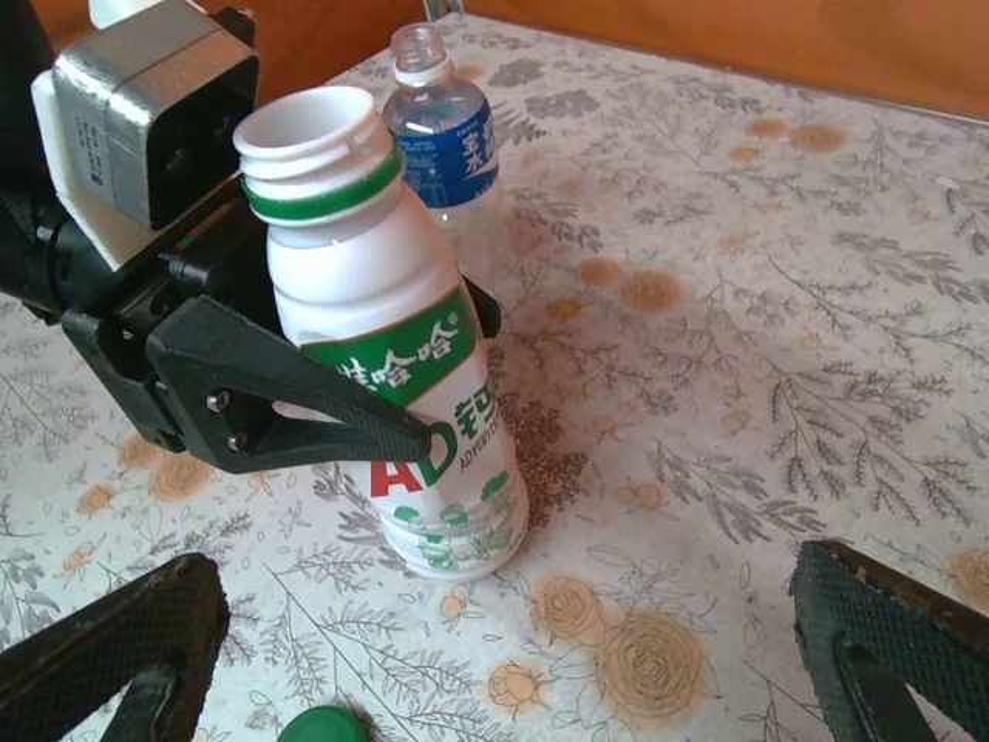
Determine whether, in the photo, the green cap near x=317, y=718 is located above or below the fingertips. The green cap near x=317, y=718 appears below the fingertips in the photo.
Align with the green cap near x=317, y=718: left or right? Left for the green cap near x=317, y=718.
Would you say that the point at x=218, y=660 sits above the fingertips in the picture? No.
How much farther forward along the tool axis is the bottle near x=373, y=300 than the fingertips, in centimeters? Around 7.8 centimeters forward.
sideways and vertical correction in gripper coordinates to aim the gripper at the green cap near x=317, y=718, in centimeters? Move 7.6 centimeters left and 16.3 centimeters down.
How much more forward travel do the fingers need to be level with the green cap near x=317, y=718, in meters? Looks like 0.084 meters.
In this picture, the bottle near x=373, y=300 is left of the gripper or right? Left for the bottle near x=373, y=300.
